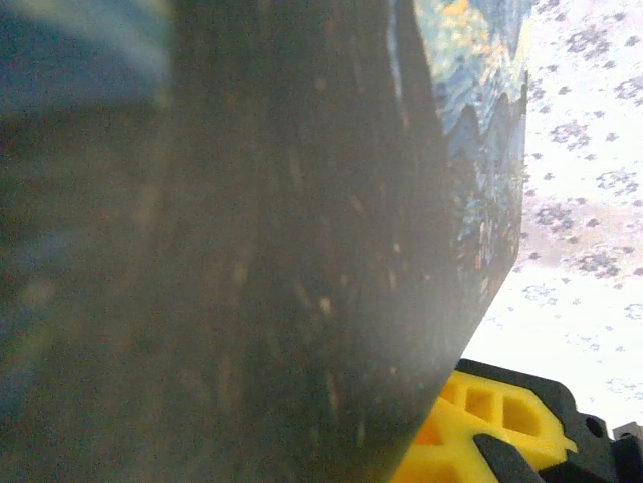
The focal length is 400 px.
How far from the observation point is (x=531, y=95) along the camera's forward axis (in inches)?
21.51

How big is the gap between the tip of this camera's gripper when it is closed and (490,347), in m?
0.62

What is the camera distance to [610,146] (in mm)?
519

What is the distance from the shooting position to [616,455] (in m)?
0.11

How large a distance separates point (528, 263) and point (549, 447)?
0.54 metres

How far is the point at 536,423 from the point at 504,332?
0.56 m

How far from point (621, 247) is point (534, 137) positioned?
190 mm

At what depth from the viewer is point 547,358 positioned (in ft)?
1.97

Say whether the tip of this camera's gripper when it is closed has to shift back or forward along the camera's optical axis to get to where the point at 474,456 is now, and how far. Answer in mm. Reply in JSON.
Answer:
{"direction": "back", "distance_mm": 36}

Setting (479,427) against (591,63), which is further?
(591,63)

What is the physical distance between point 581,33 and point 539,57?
5.3 cm

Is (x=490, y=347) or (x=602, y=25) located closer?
(x=602, y=25)

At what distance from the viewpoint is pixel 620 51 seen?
0.50 meters

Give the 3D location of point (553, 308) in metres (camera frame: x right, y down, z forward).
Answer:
(0.339, 0.099, 0.584)

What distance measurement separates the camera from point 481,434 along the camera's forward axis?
0.203ft

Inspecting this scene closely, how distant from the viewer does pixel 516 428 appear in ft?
0.38

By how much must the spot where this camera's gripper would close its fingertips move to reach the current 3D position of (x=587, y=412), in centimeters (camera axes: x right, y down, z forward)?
(39.3, 22.2, 49.6)

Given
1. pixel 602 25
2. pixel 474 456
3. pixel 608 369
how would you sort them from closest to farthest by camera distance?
pixel 474 456, pixel 602 25, pixel 608 369

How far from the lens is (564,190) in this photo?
21.71 inches

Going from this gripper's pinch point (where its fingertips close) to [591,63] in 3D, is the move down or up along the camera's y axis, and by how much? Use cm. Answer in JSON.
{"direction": "up", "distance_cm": 26.9}

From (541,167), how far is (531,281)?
168 millimetres

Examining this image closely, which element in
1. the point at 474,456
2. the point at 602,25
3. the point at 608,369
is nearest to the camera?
the point at 474,456

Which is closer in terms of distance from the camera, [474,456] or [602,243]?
[474,456]

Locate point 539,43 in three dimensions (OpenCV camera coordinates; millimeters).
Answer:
(290, -271, 532)

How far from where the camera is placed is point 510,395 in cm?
11.9

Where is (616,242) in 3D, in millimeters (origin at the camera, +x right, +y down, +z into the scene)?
(399, 0, 536)

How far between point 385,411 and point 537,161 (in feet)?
1.95
